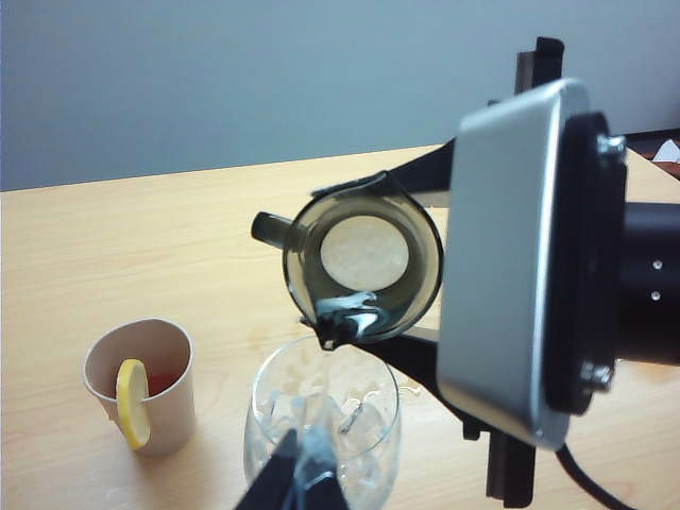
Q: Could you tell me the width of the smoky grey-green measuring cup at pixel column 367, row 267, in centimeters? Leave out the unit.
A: 6.0
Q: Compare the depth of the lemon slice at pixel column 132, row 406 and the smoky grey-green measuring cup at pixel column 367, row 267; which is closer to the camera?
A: smoky grey-green measuring cup
